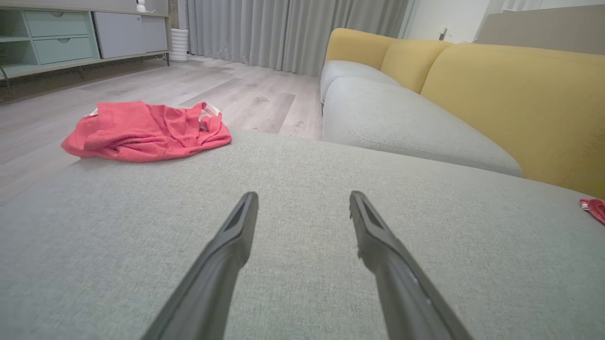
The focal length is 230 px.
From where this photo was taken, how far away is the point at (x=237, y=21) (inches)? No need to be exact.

124

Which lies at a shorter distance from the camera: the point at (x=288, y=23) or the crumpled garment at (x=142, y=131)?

crumpled garment at (x=142, y=131)

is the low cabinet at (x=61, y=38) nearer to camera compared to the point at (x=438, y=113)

no

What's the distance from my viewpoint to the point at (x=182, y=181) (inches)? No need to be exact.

11

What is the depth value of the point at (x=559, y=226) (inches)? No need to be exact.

12

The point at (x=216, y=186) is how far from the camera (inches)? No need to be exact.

11

